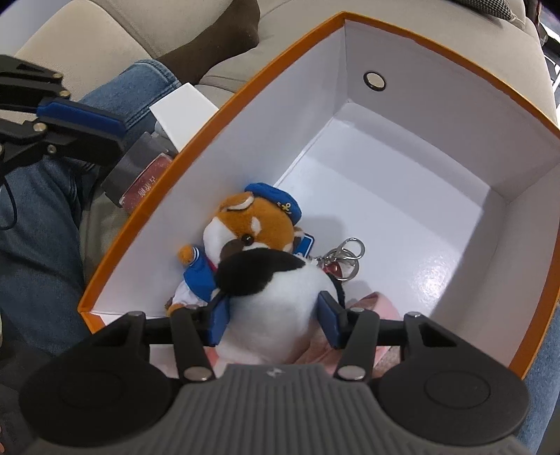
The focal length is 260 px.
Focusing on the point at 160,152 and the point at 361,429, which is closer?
the point at 361,429

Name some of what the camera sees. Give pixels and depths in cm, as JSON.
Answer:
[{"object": "black-and-white plush toy", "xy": [277, 298], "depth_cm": 11.1}, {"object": "orange cardboard box", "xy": [455, 88], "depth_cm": 13.5}]

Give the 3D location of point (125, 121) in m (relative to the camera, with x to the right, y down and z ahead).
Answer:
(-0.200, -0.146, 0.261)

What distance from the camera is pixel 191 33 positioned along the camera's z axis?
0.34 m

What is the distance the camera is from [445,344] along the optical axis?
0.209 ft

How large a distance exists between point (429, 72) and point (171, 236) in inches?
8.45

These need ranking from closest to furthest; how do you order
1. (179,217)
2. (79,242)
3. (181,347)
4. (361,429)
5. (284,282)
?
(361,429), (181,347), (284,282), (179,217), (79,242)

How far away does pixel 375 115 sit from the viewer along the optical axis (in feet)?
0.74

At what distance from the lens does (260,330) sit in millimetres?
112

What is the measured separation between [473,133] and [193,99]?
0.867 feet

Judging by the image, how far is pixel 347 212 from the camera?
20.3 cm

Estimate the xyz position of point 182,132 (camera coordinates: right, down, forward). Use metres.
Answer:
(-0.093, -0.096, 0.214)

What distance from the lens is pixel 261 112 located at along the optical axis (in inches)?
5.79

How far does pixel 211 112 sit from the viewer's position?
0.22 meters

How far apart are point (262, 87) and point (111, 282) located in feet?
0.46

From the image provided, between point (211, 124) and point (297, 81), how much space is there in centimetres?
7.3

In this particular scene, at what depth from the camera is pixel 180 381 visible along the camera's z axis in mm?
52

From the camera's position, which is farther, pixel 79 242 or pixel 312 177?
pixel 79 242
